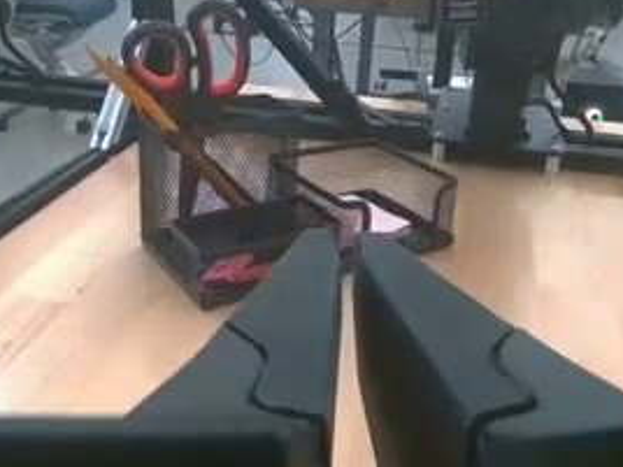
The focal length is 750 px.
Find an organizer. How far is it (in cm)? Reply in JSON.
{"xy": [389, 182], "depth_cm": 61.5}
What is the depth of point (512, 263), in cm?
53.9
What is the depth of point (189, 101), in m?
0.473
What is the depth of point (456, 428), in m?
0.064
